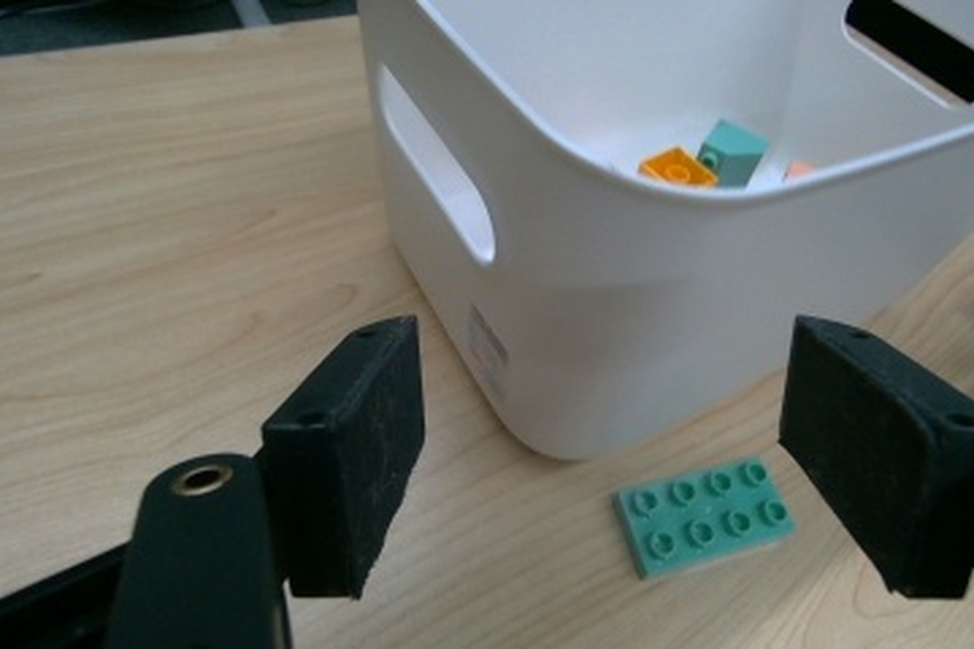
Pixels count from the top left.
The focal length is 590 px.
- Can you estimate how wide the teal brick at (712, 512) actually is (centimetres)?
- 3.0 cm.
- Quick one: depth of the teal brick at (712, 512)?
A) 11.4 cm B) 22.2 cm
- B
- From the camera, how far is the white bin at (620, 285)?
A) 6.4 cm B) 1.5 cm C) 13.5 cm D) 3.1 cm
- C
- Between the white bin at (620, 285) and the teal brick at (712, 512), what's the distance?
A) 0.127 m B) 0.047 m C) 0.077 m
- A
